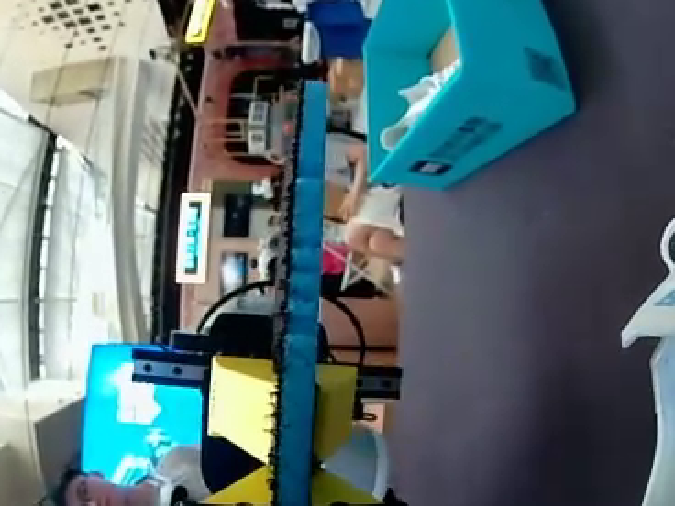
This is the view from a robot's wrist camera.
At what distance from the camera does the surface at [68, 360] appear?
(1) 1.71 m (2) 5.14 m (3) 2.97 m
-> (2)
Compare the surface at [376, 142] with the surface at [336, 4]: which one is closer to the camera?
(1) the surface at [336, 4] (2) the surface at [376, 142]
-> (2)
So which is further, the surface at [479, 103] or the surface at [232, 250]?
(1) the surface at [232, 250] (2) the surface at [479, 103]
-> (1)
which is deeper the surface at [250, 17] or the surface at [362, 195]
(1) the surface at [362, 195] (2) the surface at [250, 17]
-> (2)
